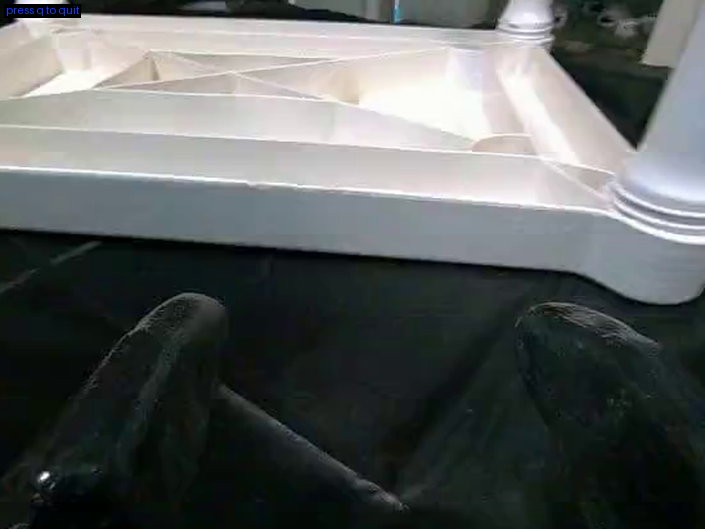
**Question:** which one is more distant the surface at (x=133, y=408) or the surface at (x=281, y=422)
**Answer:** The surface at (x=281, y=422) lies farther out.

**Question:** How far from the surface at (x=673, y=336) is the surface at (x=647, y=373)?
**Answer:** Around 14.7 cm.

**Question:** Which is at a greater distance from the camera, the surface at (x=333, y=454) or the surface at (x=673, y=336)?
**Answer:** It would be the surface at (x=673, y=336).

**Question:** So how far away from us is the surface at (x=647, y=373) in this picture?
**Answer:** The camera is 7.1 cm from the surface at (x=647, y=373).

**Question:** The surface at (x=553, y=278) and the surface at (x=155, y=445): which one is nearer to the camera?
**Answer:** The surface at (x=155, y=445) is closer to the camera.

